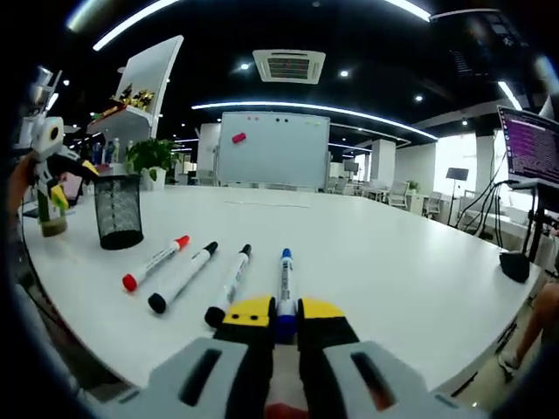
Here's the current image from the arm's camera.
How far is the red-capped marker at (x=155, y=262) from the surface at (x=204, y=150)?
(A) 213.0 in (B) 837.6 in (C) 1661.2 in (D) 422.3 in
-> (A) 213.0 in
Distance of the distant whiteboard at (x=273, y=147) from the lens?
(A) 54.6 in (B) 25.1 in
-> (A) 54.6 in
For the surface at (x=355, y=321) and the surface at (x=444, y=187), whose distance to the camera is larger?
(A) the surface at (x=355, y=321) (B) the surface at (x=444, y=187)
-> (B) the surface at (x=444, y=187)
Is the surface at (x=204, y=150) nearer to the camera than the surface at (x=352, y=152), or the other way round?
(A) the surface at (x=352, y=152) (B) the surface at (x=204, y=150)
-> (B) the surface at (x=204, y=150)
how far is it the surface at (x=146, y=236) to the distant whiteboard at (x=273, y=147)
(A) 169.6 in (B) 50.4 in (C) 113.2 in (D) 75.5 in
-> (B) 50.4 in
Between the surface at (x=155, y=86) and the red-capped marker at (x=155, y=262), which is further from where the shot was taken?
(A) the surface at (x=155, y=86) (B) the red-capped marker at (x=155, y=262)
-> (A) the surface at (x=155, y=86)
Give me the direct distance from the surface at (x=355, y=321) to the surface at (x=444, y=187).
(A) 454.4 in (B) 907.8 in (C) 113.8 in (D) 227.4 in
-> (D) 227.4 in
